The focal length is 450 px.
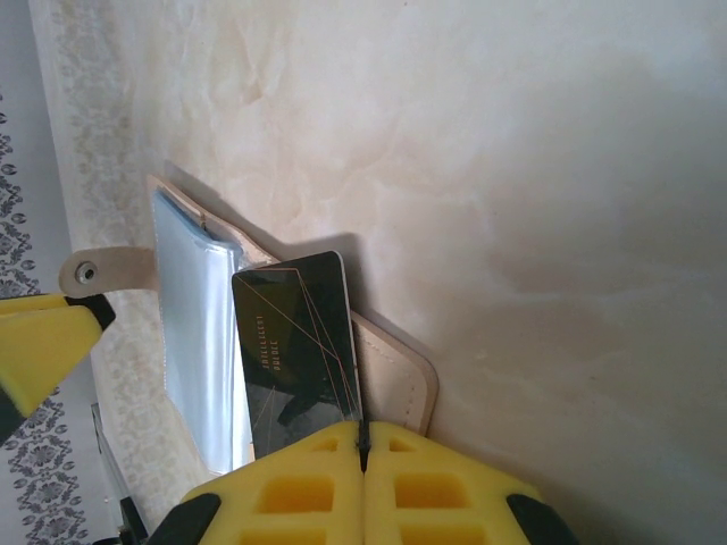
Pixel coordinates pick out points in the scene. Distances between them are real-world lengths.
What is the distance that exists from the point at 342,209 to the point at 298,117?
1.05 inches

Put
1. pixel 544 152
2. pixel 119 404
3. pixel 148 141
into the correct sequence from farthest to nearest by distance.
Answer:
pixel 119 404 → pixel 148 141 → pixel 544 152

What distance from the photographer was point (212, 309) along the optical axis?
15.0 cm

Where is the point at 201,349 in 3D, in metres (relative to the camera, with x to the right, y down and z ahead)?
(-0.059, 0.026, 0.161)

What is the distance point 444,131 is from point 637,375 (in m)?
0.046

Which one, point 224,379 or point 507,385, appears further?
point 224,379

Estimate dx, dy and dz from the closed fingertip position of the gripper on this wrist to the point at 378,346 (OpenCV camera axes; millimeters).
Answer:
(3, -21, 1)

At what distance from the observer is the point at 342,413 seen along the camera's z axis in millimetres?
102

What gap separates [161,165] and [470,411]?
0.174m

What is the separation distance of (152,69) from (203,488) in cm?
17.9

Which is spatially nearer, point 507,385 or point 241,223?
point 507,385

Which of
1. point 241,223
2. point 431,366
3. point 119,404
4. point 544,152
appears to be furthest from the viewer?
point 119,404

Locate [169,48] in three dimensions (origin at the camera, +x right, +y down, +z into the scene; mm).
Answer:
(-72, -86, 165)

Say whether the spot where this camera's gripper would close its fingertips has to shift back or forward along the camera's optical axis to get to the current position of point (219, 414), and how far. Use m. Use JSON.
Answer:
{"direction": "forward", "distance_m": 0.068}

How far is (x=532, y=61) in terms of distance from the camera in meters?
0.060

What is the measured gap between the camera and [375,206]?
0.296 feet

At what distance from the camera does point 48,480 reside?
2.052 feet

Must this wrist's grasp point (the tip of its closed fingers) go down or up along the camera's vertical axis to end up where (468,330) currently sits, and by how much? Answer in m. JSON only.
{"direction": "up", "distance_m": 0.026}

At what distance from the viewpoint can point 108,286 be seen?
7.69 inches

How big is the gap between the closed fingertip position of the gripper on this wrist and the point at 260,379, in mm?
44

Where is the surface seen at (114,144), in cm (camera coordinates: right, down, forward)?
(-14.6, -7.8, 25.9)

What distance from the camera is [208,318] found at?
153mm

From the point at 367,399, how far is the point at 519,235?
53 millimetres

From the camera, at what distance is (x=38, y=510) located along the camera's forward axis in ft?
2.051

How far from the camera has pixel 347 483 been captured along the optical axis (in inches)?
2.63

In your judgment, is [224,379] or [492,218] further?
[224,379]

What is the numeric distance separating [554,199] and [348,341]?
0.053m
